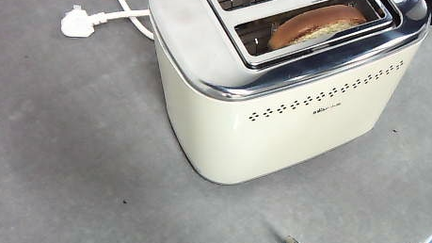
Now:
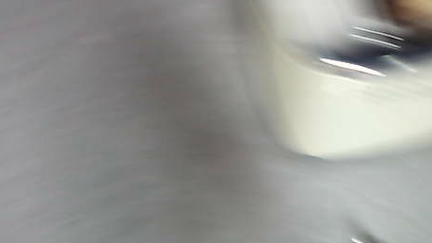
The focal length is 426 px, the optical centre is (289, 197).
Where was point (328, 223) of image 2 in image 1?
[250, 240]
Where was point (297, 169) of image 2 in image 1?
[212, 200]
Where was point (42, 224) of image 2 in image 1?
out of view
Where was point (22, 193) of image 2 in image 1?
out of view
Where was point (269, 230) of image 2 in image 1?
out of view
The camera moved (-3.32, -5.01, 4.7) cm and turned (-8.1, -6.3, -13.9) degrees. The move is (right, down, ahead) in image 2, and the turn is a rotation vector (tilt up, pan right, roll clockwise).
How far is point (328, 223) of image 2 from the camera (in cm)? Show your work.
Same point in image 1: (250, 240)
Lens distortion: small
Corrected for the turn = (250, 240) rotated by (8.1, 6.3, 13.9) degrees = (295, 175)
Shift in y = 175 - 223 = -48 px
Pixels from centre = 175 - 197 = -22 px
Depth = (focal length * move down - pixels from centre * move ahead) / shift = (426 * (-5.01) - (-22) * 4.7) / (-48) = (-2134.26 - (-103.4)) / (-48) = -2030.86 / (-48) = 42.3 cm
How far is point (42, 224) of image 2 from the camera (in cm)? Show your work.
Same point in image 1: out of view, so can't triangulate
Depth ≈ 40.0 cm
